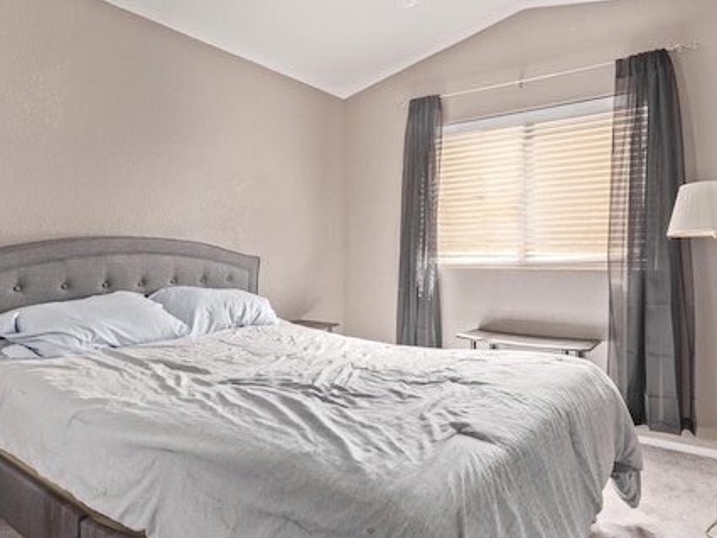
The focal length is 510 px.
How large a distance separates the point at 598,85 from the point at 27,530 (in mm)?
3775

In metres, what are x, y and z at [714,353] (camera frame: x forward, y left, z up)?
(3.09, -2.05, -0.48)

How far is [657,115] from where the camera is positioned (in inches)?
122

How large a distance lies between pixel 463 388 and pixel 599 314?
2.09m

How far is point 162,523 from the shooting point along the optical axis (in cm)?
121

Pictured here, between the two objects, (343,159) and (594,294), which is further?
(343,159)

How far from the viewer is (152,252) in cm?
305

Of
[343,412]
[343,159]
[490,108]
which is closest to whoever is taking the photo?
[343,412]

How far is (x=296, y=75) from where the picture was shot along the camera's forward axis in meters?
4.09

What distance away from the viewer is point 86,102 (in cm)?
279

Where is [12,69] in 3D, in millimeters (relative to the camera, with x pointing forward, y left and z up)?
(2475, 1736, 1000)

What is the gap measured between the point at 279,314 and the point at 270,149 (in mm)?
1306

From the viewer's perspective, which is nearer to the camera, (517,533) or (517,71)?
(517,533)

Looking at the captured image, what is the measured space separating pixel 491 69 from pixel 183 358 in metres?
3.04

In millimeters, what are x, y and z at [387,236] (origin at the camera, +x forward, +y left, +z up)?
(4428, -242, 281)

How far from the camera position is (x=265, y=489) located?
109cm

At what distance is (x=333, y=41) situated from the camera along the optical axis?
371 cm

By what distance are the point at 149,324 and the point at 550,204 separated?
2.71 metres

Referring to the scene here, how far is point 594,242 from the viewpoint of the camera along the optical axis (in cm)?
345

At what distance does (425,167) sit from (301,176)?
102 cm

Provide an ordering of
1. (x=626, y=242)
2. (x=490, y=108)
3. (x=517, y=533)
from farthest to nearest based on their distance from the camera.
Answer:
(x=490, y=108), (x=626, y=242), (x=517, y=533)

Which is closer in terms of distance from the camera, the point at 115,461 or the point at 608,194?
the point at 115,461

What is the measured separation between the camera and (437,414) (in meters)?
1.48
